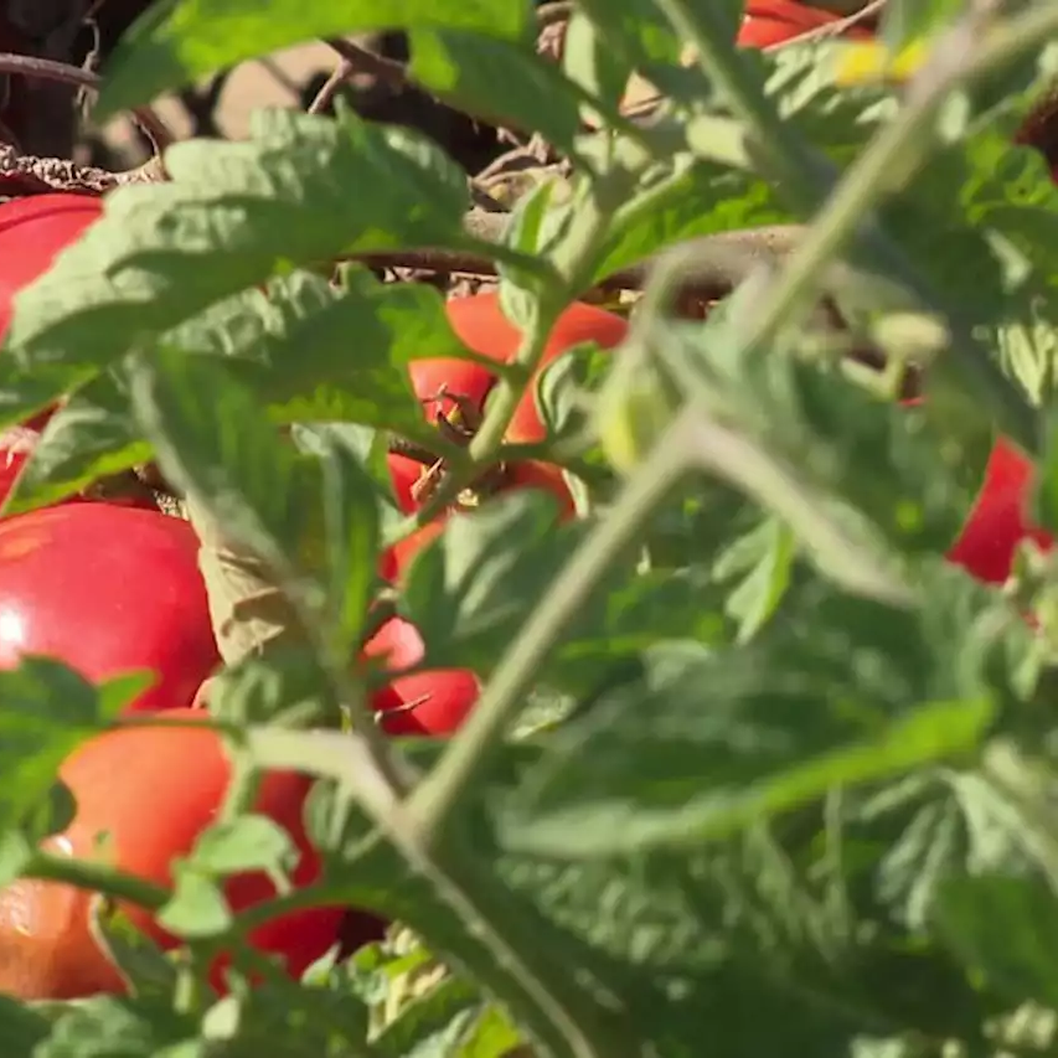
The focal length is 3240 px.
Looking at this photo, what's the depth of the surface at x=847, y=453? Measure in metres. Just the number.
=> 0.547
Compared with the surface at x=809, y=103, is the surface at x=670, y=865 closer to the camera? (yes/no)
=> Yes.
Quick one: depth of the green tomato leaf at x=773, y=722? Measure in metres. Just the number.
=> 0.527
